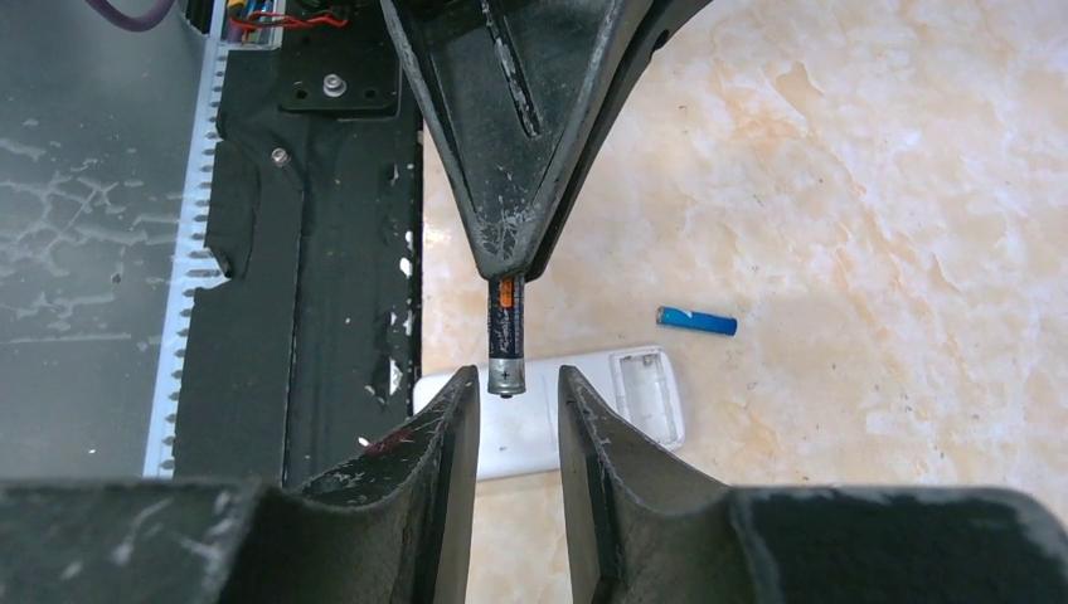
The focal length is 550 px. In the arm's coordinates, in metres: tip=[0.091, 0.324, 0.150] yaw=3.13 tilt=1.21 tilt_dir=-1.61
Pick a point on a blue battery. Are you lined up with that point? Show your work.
Blue battery: at (673, 317)
Spot straight below the gripper: (519, 380)
Offset right in the image ≈ 0.089 m
Offset up in the image ≈ 0.062 m
Image right, in the arm's axes = (cos(yaw), sin(yaw)) = (cos(3.13), sin(3.13)) = (-1.000, 0.012)
Image up, in the arm's axes = (-sin(yaw), cos(yaw)) = (-0.012, -1.000)
Move = offset right × image right + offset up × image up = 0.089 × (-1.000, 0.012) + 0.062 × (-0.012, -1.000) = (-0.090, -0.061) m
New position = tip + move = (0.091, 0.324) + (-0.090, -0.061) = (0.001, 0.263) m
Distance to move = √((-0.090)² + (-0.061)²) = 0.109 m
Lined up (within 0.02 m)? 0.109 ≥ 0.02, so no
